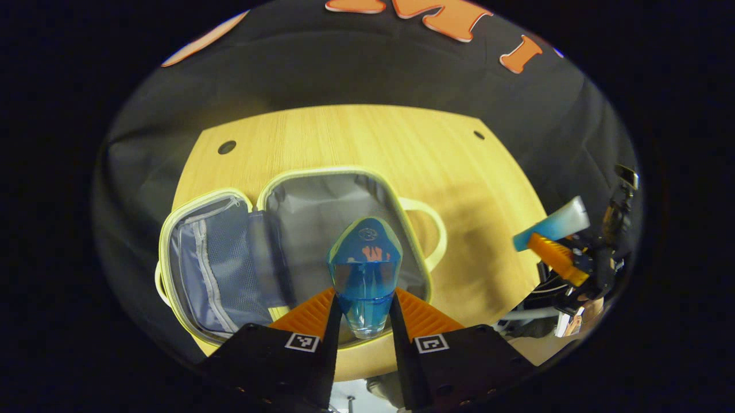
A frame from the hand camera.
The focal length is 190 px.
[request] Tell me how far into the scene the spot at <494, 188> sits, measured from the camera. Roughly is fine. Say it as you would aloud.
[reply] Forty-six centimetres
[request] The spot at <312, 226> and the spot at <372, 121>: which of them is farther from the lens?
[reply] The spot at <372, 121>
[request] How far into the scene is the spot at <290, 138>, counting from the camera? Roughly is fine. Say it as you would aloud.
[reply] Forty-one centimetres
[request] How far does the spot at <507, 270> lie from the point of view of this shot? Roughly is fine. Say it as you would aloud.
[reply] Thirty-five centimetres
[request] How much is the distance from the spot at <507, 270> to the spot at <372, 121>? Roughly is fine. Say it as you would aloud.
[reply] Sixty centimetres
